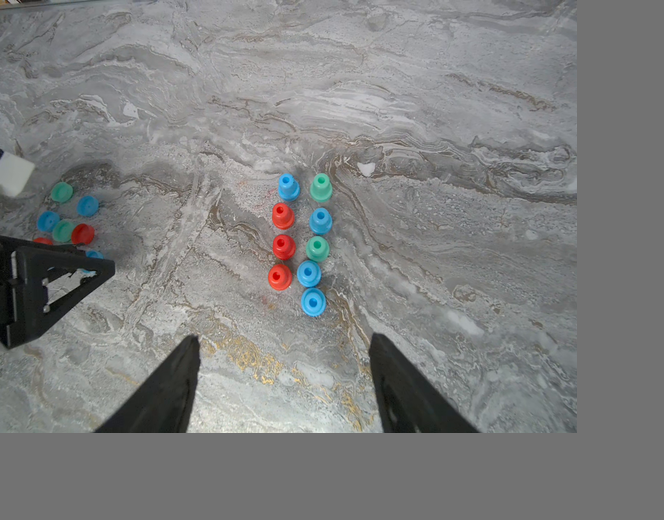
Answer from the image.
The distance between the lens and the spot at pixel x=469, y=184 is two hundred seventy-eight millimetres.
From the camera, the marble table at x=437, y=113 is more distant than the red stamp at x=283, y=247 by fifty-seven millimetres.
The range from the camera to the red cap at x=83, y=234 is three hundred ten millimetres.
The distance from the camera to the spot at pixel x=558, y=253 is two hundred forty-nine millimetres.
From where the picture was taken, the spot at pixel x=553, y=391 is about two hundred twenty-one millimetres away.
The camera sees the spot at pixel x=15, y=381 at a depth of two hundred seventy-seven millimetres.
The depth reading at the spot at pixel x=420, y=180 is two hundred eighty-six millimetres.
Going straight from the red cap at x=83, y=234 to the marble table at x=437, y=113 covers four hundred seventy-four millimetres.
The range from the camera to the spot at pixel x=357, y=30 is three hundred fifty-six millimetres.
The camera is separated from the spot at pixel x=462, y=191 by two hundred seventy-seven millimetres.
